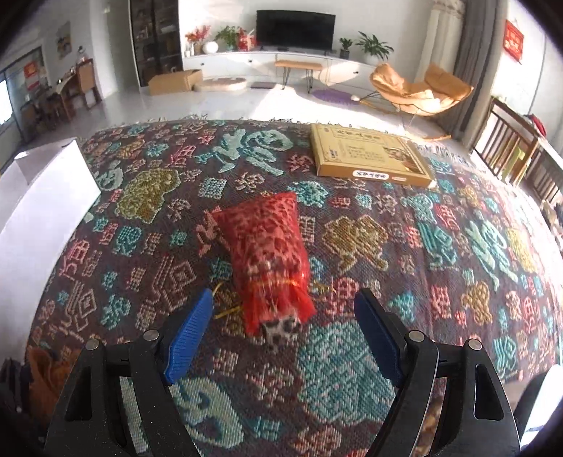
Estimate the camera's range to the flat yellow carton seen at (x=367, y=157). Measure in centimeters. 28.8 centimeters
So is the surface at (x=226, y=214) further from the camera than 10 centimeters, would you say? yes
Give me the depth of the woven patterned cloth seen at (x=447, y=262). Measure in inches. 8.1 inches
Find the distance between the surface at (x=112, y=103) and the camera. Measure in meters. 2.137 meters
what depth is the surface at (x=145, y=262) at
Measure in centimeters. 19.4 centimeters
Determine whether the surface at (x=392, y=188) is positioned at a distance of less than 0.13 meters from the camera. no
